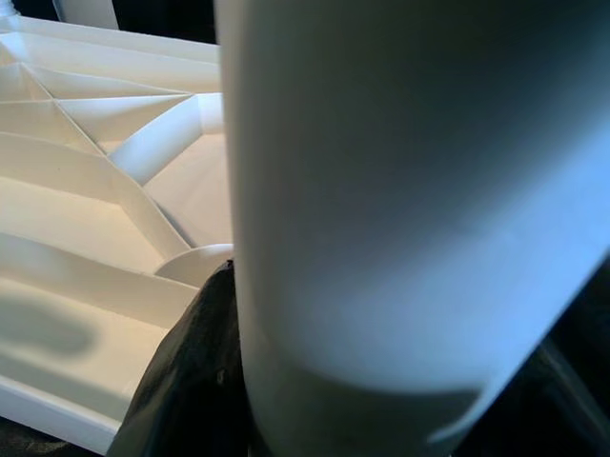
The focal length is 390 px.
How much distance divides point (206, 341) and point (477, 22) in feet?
0.185

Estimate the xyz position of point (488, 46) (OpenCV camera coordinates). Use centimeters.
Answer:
(2.0, -1.9, 4.1)

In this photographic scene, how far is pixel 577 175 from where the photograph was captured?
4.8 cm

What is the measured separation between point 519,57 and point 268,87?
2.9 centimetres

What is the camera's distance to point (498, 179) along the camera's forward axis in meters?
0.048

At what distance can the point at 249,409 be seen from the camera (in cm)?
6.1

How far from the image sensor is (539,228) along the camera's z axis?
0.169ft

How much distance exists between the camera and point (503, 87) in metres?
0.043

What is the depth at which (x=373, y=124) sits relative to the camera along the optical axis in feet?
0.154

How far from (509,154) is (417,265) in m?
0.018

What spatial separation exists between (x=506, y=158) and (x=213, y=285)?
5.1 centimetres

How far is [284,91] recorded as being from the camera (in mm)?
49

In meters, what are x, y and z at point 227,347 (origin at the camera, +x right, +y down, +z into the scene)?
(-0.012, 0.020, 0.061)

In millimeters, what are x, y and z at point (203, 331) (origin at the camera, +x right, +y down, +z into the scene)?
(-16, 17, 62)

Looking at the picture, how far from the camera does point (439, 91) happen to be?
0.044 metres

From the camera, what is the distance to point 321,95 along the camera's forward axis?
0.156ft

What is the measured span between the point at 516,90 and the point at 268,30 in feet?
0.098

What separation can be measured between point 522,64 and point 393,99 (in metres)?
0.014
